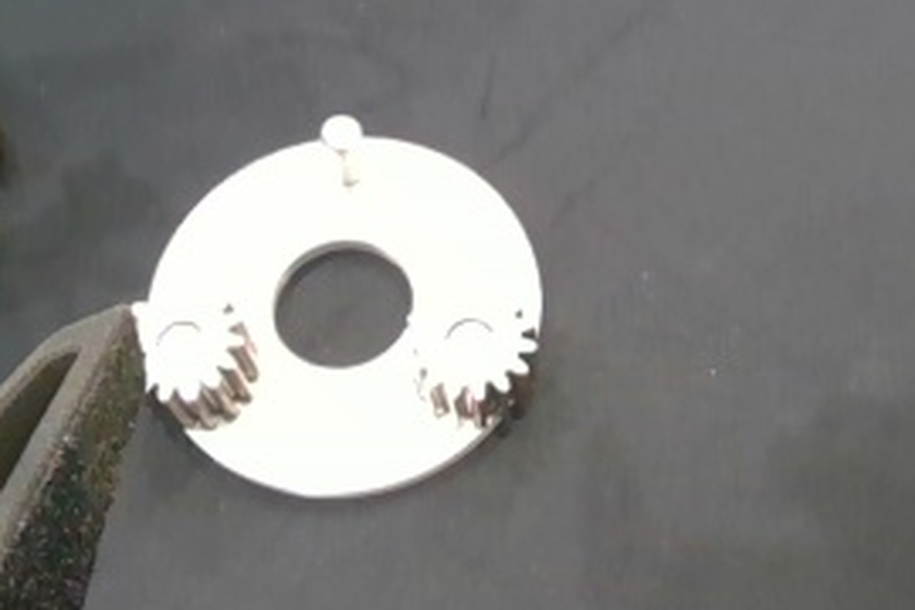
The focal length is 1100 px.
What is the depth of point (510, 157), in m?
0.412
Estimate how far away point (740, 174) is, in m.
0.403
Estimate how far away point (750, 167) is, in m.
0.404
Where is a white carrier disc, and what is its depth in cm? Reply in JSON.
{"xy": [340, 425], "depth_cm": 36.7}
